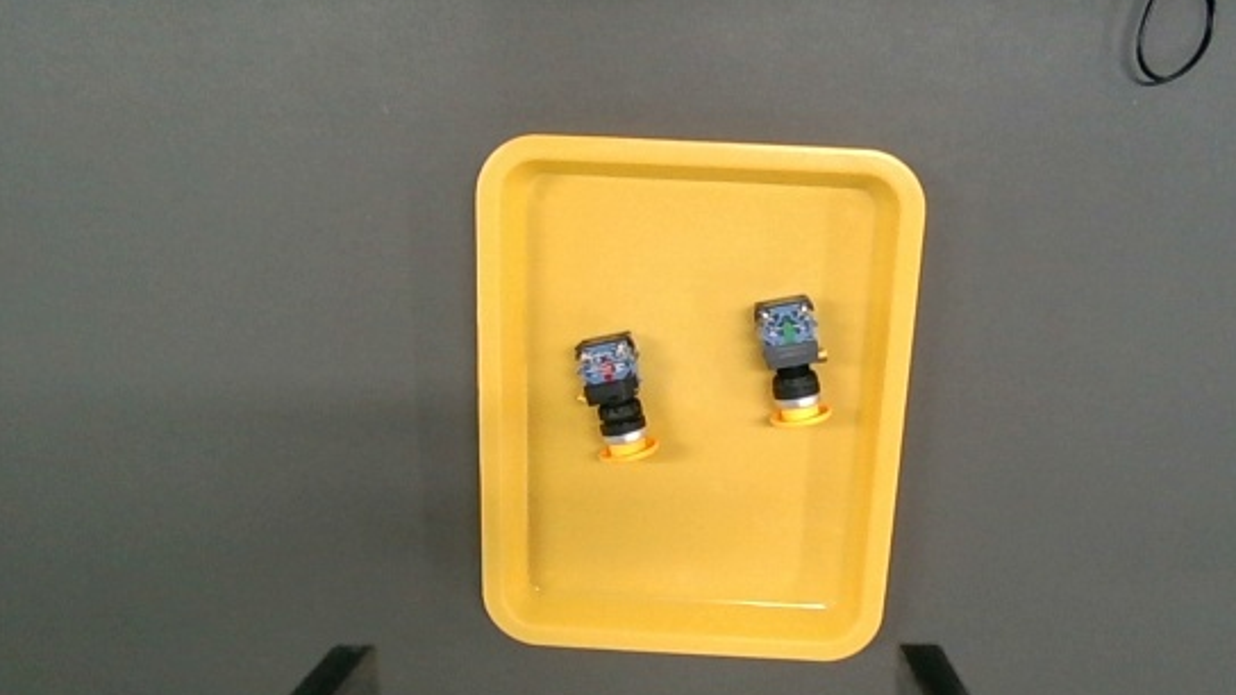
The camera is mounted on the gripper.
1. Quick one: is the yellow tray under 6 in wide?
no
